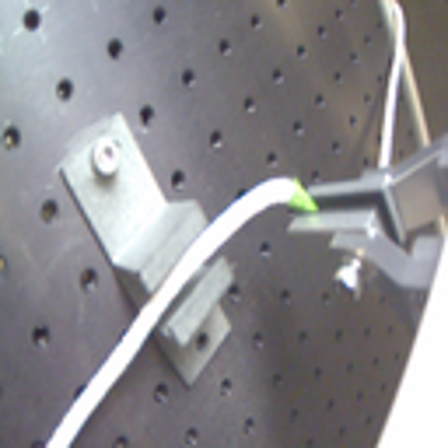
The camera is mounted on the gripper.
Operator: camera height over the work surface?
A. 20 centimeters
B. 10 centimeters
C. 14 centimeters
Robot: C
